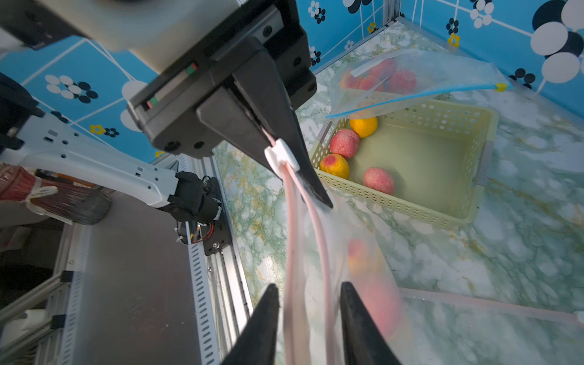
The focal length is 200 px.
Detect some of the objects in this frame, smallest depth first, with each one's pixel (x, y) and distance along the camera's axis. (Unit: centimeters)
red peach: [377, 179]; 39.1 cm
yellow orange fruit: [335, 164]; 43.4 cm
beige plastic basket: [437, 154]; 43.6 cm
red peach: [345, 143]; 45.5 cm
yellow orange fruit: [364, 128]; 46.7 cm

